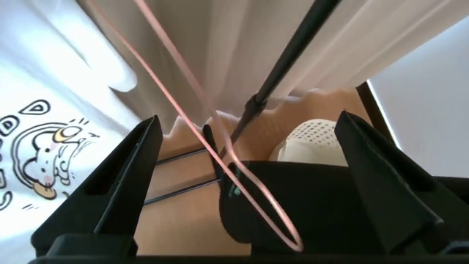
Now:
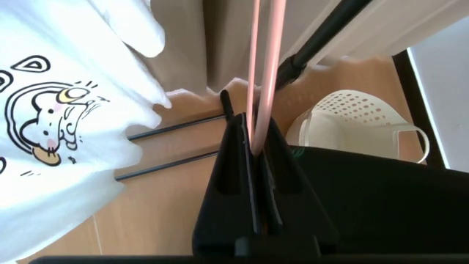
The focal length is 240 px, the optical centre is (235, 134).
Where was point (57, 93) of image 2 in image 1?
[54, 133]
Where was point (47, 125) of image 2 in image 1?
[44, 163]
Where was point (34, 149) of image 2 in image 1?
[34, 184]
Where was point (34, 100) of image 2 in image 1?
[34, 141]
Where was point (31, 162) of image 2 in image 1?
[32, 196]
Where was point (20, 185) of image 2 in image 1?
[20, 218]
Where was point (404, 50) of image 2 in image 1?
[365, 81]
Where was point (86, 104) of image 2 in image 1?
[78, 142]
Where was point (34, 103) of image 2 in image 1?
[33, 143]
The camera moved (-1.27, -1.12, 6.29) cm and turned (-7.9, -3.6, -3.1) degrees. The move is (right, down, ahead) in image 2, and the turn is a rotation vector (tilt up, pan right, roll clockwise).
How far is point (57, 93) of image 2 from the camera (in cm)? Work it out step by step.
In image 1: (54, 133)
Lens distortion: too large to triangulate
Depth ≈ 35.3 cm
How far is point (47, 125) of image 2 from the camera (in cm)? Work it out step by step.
In image 1: (44, 163)
Lens distortion: too large to triangulate
Depth ≈ 37.0 cm
